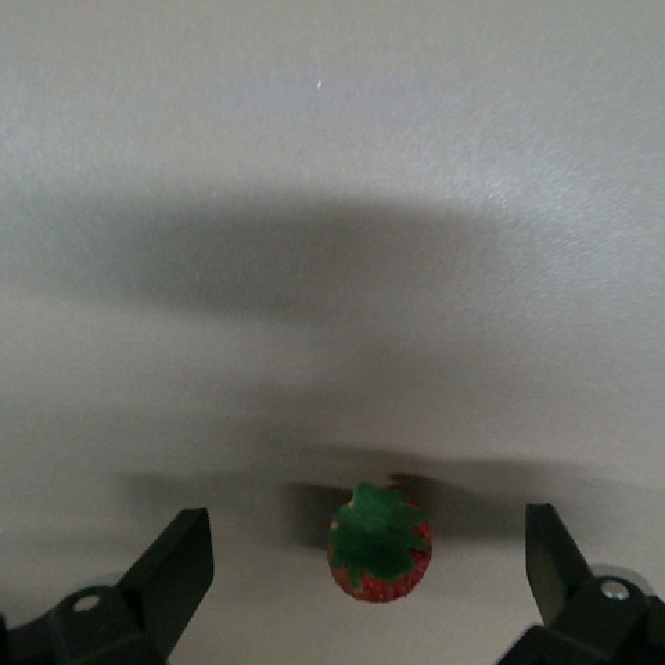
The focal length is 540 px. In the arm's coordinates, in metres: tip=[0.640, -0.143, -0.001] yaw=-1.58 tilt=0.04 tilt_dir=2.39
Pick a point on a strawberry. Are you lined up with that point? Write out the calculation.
Strawberry: pixel (380, 534)
Spot straight below the gripper: (371, 529)
Error right in the image ≈ 0.004 m
Error up in the image ≈ 0.006 m
Image right, in the arm's axes = (cos(yaw), sin(yaw)) = (cos(-1.58), sin(-1.58)) = (-0.009, -1.000)
Image up, in the arm's axes = (-sin(yaw), cos(yaw)) = (1.000, -0.009)
Move = error right × image right + error up × image up = 0.004 × (-0.009, -1.000) + 0.006 × (1.000, -0.009) = (0.006, -0.004) m
New position = tip + move = (0.640, -0.143) + (0.006, -0.004) = (0.646, -0.147) m
Distance to move = √(0.006² + (-0.004)²) = 0.007 m
Lined up (within 0.02 m)? 0.007 < 0.02, so yes
